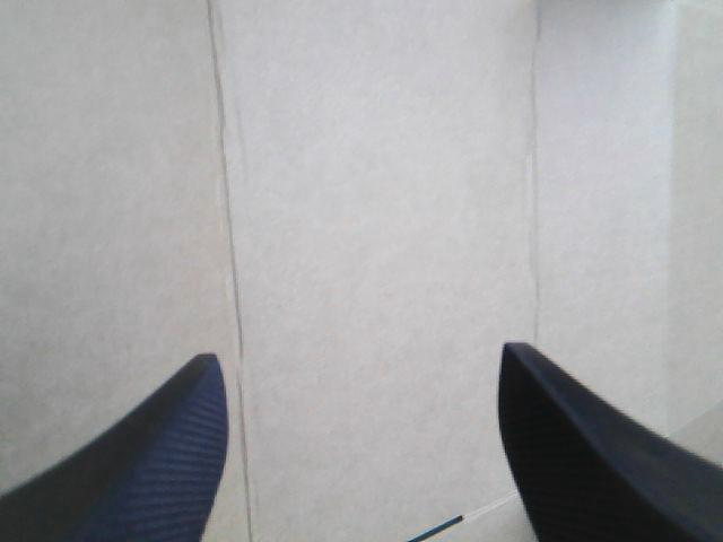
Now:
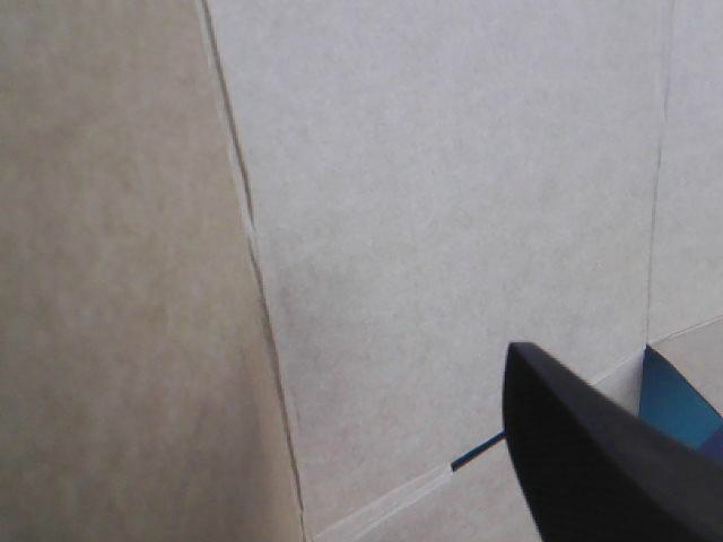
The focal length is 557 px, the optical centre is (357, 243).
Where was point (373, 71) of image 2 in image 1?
[326, 276]
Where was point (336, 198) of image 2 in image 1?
[298, 351]
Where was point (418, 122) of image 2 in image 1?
[354, 306]
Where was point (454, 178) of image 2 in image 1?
[379, 342]
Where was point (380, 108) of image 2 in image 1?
[329, 298]
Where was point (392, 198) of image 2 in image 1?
[335, 353]
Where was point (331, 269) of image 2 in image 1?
[292, 398]
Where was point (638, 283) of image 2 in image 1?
hidden
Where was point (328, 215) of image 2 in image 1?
[292, 362]
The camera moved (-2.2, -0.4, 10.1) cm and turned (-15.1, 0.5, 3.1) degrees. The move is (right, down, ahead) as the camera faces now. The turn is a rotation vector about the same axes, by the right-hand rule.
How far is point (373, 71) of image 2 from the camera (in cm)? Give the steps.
In image 1: (326, 276)
Lens distortion: small
With the camera's turn undone = (326, 276) rotated by (15.1, -0.5, -3.1) degrees = (318, 129)
Parallax in y = 129 − 71 = 58 px
Pixels from centre = 129 − 243 = -114 px
Depth = (focal length × move down − pixels from centre × move ahead) / parallax = (557 × (-0.4) − (-114) × 10.1) / 58 = (-222.8 − (-1151.4)) / 58 = 928.6 / 58 = 16.0 cm
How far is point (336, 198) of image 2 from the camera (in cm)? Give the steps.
In image 1: (298, 351)
Lens distortion: small
With the camera's turn undone = (298, 351) rotated by (15.1, -0.5, -3.1) degrees = (296, 206)
Parallax in x = 296 − 336 = -40 px
Pixels from centre = 296 − 357 = -61 px
Depth = (focal length × move right − pixels from centre × move ahead) / parallax = (557 × (-2.2) − (-61) × 10.1) / (-40) = (-1225.4 − (-616.1)) / (-40) = -609.3 / (-40) = 15.2 cm
